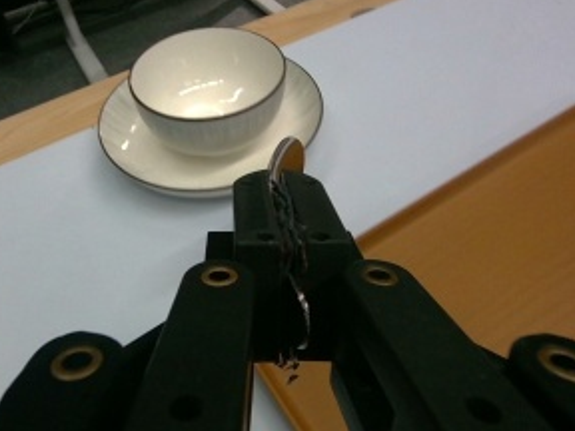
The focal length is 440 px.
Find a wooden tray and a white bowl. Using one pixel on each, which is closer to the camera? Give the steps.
Wooden tray: pixel (526, 244), depth ≈ 27.6 cm
White bowl: pixel (206, 78), depth ≈ 35.6 cm
Compare the depths: 27.6 < 35.6
Closer to the camera: wooden tray
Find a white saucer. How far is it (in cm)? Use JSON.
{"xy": [178, 174], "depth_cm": 33.4}
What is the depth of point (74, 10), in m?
1.866
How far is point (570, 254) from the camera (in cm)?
26.8
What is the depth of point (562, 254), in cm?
26.9
